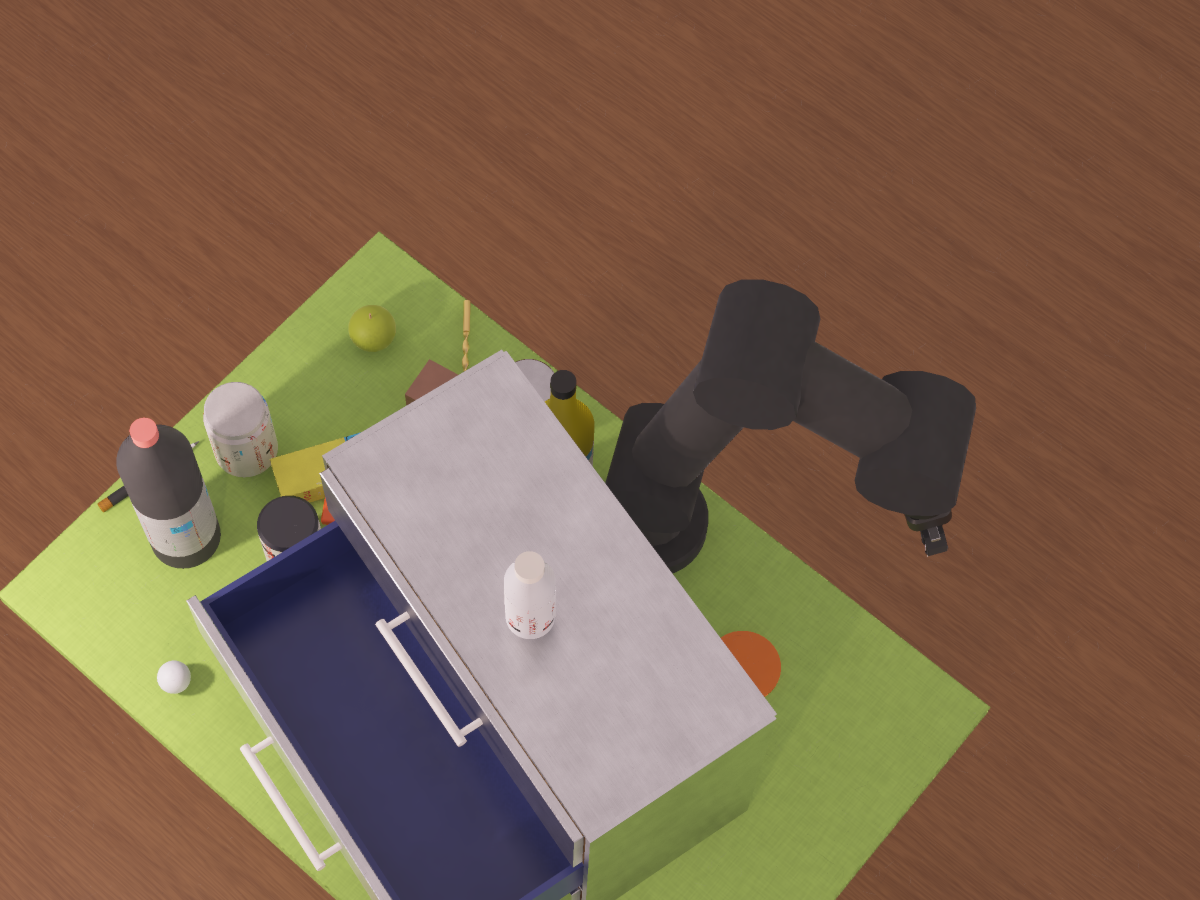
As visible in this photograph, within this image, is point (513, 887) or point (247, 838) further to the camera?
point (247, 838)

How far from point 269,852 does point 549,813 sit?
51.54 inches

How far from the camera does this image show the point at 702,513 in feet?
8.79

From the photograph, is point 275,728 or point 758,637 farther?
point 758,637

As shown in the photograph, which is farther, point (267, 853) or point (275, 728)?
point (267, 853)

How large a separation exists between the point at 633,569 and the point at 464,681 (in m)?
0.22

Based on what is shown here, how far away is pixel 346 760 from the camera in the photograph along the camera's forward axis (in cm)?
244.3

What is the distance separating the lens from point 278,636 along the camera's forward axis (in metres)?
2.50

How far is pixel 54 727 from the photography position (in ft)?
11.46

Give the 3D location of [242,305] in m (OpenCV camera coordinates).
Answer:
(-0.636, -0.257, 3.826)

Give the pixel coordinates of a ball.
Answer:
(173, 677)

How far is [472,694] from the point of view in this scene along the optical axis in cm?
225.0

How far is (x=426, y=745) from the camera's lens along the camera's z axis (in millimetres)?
2452

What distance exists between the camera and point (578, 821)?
218.5 centimetres

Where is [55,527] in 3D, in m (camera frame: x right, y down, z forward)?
(-0.922, 0.131, 3.640)

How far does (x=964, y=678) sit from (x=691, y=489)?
3.972 ft

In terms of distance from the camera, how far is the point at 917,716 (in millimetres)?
2613

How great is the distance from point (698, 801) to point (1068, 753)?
1.35m
